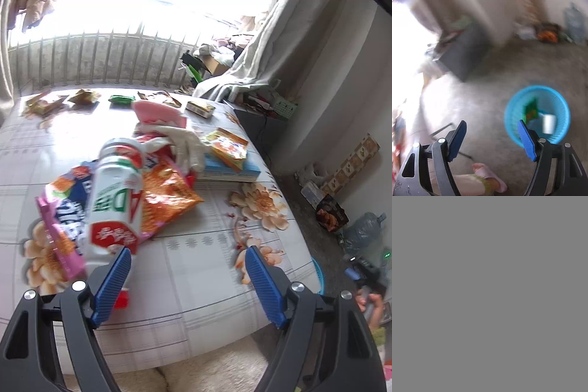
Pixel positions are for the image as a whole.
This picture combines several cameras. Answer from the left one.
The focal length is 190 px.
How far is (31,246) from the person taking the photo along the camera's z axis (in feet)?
0.471

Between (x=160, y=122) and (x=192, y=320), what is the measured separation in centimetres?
31.2

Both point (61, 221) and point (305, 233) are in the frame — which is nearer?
point (61, 221)

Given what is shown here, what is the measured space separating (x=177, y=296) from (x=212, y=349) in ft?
0.251

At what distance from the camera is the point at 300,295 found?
0.067 metres

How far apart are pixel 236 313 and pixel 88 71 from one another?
2.327 metres

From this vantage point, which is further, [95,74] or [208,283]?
[95,74]

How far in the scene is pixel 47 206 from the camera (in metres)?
0.168

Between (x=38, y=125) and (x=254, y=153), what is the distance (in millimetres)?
505

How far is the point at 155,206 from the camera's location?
0.243 meters

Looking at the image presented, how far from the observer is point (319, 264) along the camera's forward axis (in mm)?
944

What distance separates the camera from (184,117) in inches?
12.51

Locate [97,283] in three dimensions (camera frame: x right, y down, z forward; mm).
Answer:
(-47, 42, 73)

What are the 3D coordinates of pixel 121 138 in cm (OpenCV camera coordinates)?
(-9.2, -7.3, 21.3)

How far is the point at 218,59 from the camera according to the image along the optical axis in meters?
1.152

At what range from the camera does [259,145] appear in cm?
119.8

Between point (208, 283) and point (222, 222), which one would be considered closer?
point (208, 283)
